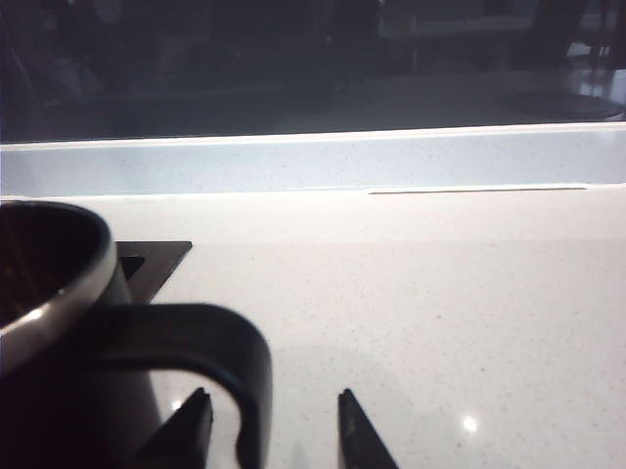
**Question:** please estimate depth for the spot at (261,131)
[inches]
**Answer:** Roughly 17.1 inches.

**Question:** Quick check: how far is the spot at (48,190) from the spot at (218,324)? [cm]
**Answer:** Roughly 44.4 centimetres.

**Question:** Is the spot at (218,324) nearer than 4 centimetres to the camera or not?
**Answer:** No.

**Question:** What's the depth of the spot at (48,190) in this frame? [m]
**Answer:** Roughly 0.450 metres.

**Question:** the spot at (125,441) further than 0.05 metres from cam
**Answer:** Yes.

